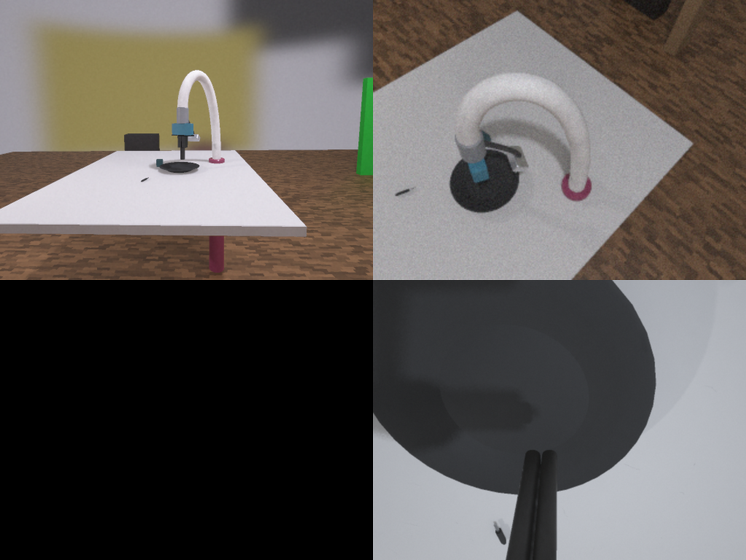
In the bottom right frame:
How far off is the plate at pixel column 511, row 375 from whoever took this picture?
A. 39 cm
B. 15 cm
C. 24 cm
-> B.
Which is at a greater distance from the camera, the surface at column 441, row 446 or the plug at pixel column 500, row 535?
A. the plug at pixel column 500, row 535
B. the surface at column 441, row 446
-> A.
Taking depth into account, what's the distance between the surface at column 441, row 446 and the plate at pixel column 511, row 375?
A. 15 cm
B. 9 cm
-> B.
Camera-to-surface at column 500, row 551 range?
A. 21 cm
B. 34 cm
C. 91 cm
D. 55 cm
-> B.
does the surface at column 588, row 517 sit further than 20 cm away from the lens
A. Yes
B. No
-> A.
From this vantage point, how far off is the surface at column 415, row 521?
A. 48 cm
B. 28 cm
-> B.
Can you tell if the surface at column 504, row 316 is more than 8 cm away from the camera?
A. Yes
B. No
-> A.
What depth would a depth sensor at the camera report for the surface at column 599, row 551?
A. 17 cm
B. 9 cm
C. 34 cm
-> C.
